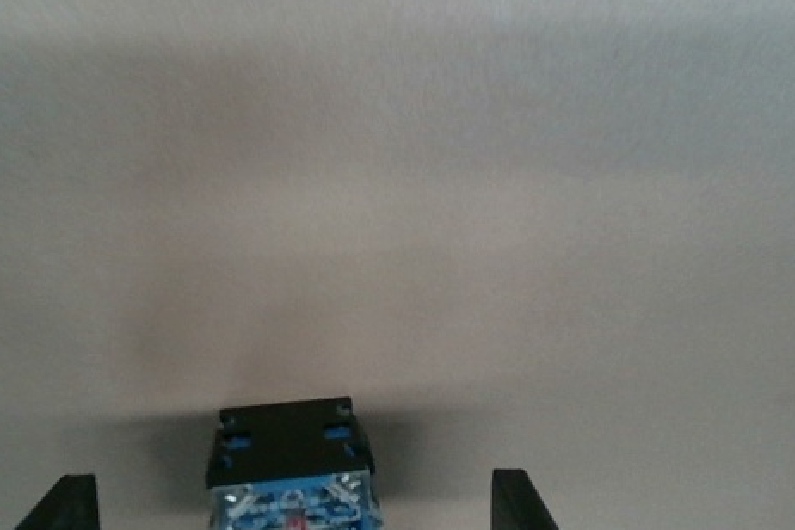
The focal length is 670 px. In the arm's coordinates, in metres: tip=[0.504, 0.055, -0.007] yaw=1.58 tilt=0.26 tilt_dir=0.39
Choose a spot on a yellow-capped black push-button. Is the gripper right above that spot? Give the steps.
Yellow-capped black push-button: at (289, 525)
Going straight down, the gripper lands at: (299, 486)
Gap right in the picture ≈ -0.003 m
Gap up in the picture ≈ 0.009 m (measured in the arm's xy plane; from this camera angle, the point appears below the landing spot)
Picture right, in the arm's axes = (cos(yaw), sin(yaw)) = (cos(1.58), sin(1.58)) = (-0.009, 1.000)
Picture up, in the arm's axes = (-sin(yaw), cos(yaw)) = (-1.000, -0.009)
Move = gap right × picture right + gap up × picture up = -0.003 × (-0.009, 1.000) + 0.009 × (-1.000, -0.009) = (-0.009, -0.003) m
Goal = tip + move = (0.504, 0.055) + (-0.009, -0.003) = (0.495, 0.052) m
Length of the move = √((-0.009)² + (-0.003)²) = 0.009 m
Lined up (within 0.02 m)? 0.009 < 0.02, so yes
